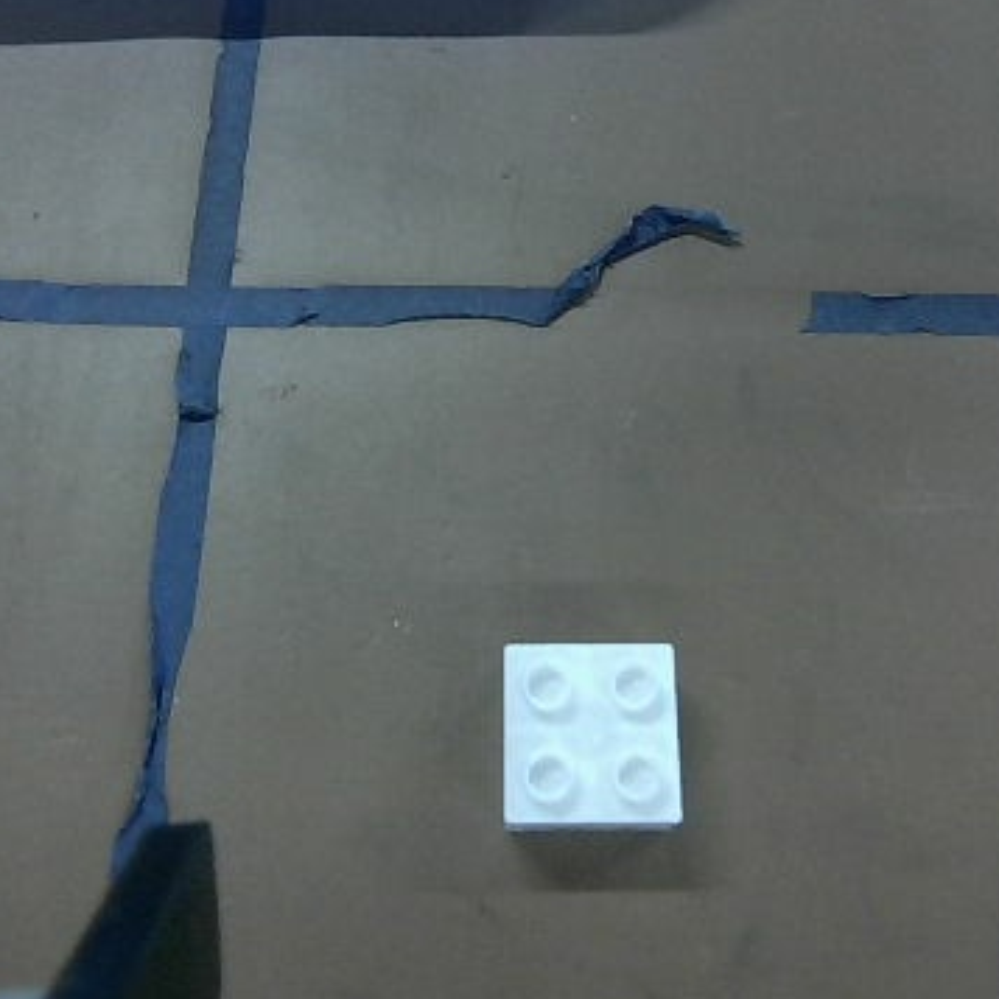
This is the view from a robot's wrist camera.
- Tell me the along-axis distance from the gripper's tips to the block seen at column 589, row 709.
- 0.075 m.
